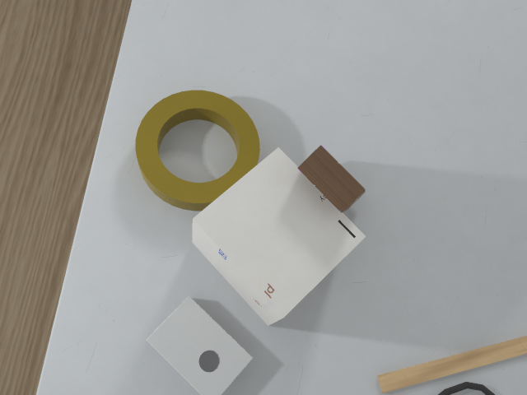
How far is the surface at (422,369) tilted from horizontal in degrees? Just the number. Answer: 1
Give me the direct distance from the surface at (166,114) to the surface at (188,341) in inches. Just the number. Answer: 8.2
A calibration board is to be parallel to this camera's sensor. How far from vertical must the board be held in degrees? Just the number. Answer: 70
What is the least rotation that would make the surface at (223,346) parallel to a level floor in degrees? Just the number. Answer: 0
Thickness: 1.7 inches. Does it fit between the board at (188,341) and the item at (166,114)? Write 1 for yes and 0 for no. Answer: 1
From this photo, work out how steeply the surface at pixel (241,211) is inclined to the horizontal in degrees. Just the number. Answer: 0
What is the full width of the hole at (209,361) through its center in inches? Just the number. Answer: 0.7
